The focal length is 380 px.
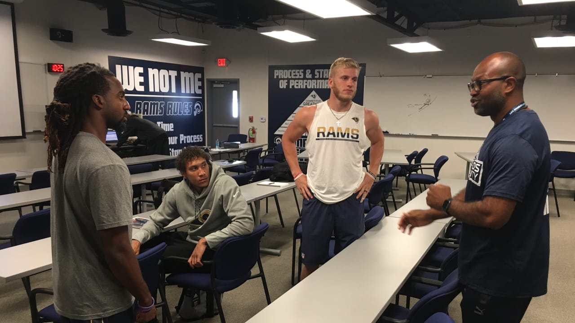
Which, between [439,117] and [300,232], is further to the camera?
[439,117]

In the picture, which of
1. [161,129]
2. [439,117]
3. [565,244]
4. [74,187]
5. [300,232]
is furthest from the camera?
[439,117]

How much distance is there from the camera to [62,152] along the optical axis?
1.17 meters

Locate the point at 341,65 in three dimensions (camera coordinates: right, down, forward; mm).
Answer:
(319, -569, 2250)

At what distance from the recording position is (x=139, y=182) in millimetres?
4148

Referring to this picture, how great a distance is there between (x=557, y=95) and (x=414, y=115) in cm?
246

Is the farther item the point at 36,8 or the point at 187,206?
the point at 36,8

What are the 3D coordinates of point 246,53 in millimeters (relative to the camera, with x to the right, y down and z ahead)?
(-1022, -2687, 9430)

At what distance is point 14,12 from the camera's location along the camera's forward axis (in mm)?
6035

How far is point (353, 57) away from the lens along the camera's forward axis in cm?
837

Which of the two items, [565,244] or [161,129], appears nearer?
[565,244]

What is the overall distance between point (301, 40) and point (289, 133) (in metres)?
4.59

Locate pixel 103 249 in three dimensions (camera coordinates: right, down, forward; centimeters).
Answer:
(-58, 28, 119)

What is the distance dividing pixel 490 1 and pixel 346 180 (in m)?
5.64

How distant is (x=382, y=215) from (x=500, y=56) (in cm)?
167

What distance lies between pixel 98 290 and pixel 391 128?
24.6 ft

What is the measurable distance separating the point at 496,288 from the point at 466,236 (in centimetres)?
20

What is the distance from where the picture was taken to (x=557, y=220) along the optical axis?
5367 millimetres

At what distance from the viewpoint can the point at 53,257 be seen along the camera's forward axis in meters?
1.24

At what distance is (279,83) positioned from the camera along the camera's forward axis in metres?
9.15

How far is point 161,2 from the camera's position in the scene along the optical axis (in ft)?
24.8

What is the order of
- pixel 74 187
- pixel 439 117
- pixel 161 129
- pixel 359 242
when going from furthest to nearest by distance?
1. pixel 439 117
2. pixel 161 129
3. pixel 359 242
4. pixel 74 187

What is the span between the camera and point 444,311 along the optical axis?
1.66 m
